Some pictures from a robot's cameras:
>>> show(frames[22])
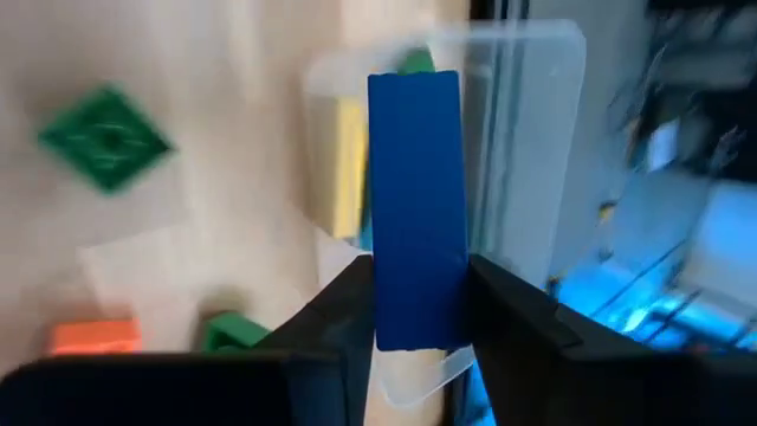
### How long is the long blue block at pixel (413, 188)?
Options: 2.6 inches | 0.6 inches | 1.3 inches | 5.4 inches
2.6 inches

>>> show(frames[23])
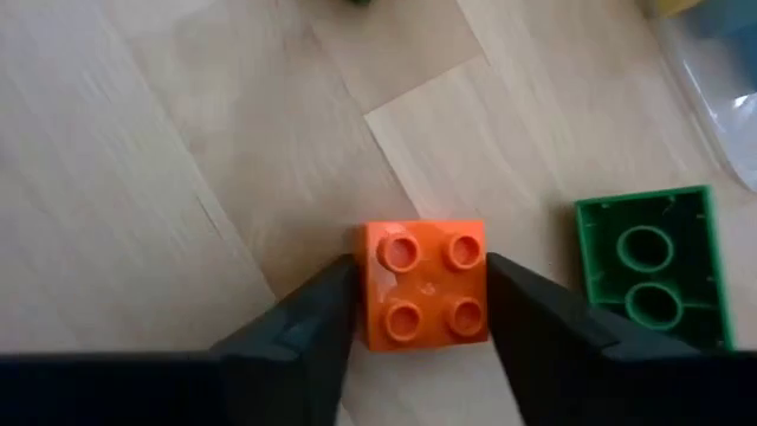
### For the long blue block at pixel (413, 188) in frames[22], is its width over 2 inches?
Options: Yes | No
No

